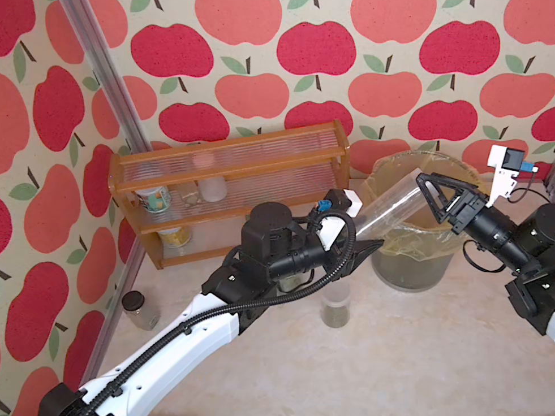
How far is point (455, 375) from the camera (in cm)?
87.2
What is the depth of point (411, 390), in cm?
85.4
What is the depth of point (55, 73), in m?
0.825
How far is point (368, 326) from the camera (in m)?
0.945
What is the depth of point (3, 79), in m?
0.691
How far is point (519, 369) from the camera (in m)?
0.880
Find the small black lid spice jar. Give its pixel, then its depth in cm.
(147, 317), 91.0 cm
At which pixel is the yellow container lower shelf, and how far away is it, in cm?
(174, 238), 103.8 cm
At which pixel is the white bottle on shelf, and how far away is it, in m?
(214, 189), 0.969 m
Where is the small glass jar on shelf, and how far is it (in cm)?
(192, 202), 96.5 cm
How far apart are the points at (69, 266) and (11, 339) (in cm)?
19.5
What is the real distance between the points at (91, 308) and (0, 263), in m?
0.300
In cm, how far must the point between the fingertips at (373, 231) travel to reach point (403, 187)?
9.1
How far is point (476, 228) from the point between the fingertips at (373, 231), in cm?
16.5
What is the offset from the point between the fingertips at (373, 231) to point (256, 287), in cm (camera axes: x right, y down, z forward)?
-17.1, 7.2, -13.6
